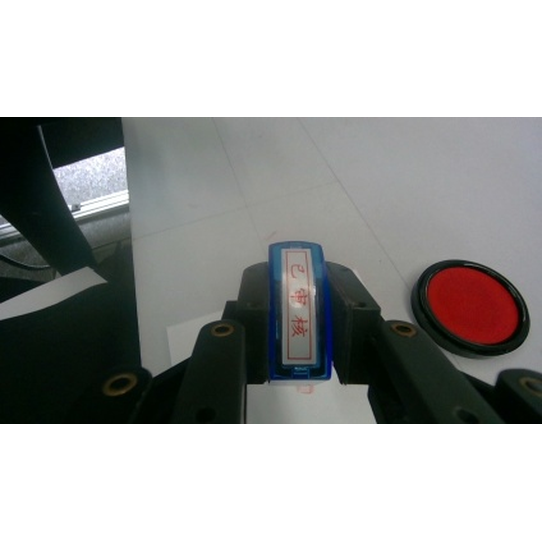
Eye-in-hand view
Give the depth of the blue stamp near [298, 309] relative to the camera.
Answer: 3.1 inches
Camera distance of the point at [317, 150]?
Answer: 11.4 inches
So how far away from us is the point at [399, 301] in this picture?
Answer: 8.0 inches
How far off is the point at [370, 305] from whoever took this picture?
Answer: 2.8 inches
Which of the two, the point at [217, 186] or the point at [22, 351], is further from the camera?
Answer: the point at [217, 186]
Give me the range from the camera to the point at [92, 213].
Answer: 47.8 inches
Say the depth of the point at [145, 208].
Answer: 10.4 inches
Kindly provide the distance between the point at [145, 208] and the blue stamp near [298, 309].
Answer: 9.3 inches
